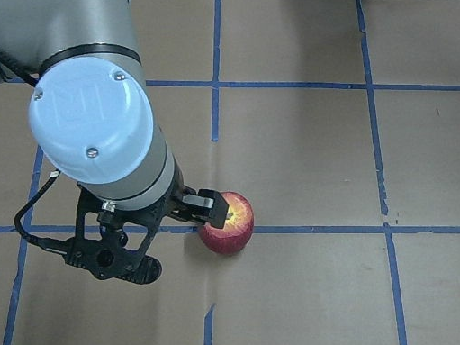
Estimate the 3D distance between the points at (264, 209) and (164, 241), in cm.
14.3
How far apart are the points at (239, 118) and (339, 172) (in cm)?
17.1
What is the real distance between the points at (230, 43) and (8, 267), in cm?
46.5
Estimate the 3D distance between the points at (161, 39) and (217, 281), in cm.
41.3
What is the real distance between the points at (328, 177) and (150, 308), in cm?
30.4
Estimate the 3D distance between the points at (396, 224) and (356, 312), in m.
0.14
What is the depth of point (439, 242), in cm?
86.1
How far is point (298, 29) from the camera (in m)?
1.03
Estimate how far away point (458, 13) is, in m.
1.07
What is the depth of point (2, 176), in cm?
87.7
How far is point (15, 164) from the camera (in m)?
0.89
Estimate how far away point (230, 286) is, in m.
0.81
